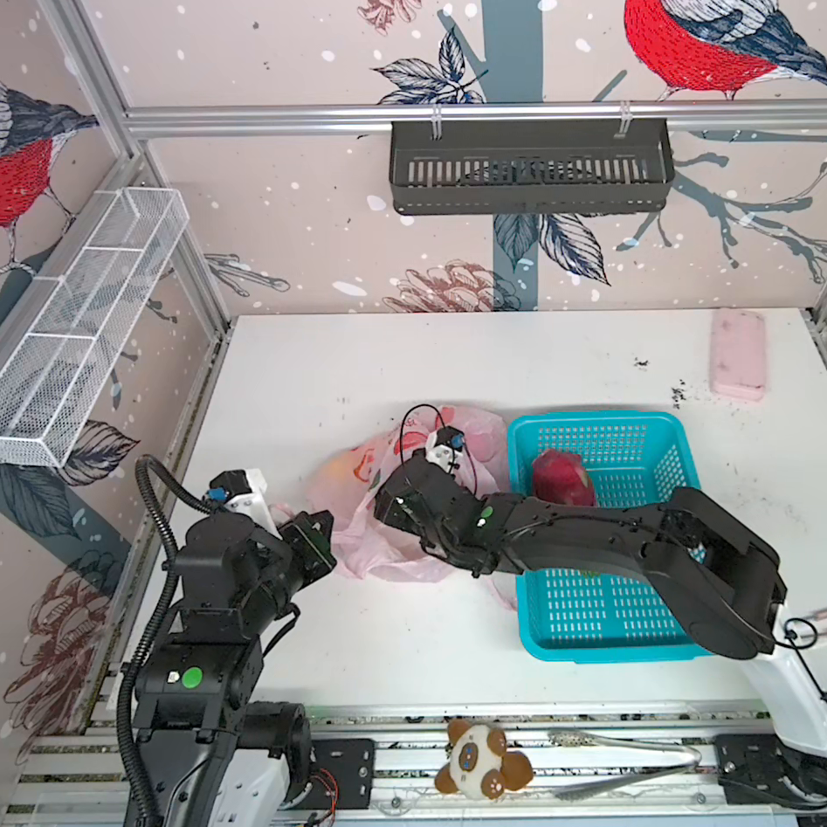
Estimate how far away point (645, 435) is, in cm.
97.8
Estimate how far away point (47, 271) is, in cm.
80.2
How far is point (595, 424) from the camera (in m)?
0.965
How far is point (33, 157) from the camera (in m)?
0.816
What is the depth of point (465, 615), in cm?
88.2
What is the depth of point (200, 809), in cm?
51.4
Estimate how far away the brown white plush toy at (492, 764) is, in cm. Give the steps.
Actual size ~ 10.5 cm
Edges: (448, 754), (535, 774)
Apparent size = sqrt((535 - 448)**2 + (774 - 754)**2) = 89 px
Focal length ~ 630 px
Depth = focal length * actual size / apparent size = 630 * 10.5 / 89 = 74.3 cm
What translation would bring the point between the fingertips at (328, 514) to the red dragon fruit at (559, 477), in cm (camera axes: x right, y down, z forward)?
29.3, -1.8, 15.9
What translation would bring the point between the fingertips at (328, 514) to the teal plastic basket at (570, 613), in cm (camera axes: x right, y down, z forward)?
30.4, 16.1, 11.2
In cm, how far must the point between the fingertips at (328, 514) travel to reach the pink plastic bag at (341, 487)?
17.4
